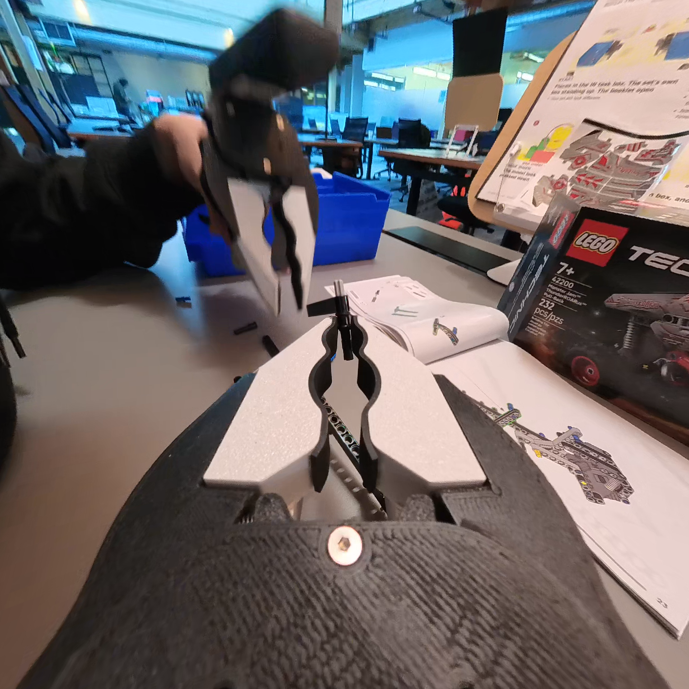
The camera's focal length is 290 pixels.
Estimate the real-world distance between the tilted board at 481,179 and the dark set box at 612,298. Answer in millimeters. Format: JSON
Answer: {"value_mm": 276}
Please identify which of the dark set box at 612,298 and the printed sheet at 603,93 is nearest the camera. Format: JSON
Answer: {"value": "dark set box"}
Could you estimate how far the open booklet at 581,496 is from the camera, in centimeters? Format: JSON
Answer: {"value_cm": 18.2}
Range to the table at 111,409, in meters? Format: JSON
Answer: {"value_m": 0.213}
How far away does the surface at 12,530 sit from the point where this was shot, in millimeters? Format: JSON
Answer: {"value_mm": 149}
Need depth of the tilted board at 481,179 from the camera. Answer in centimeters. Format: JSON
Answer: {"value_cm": 41.7}
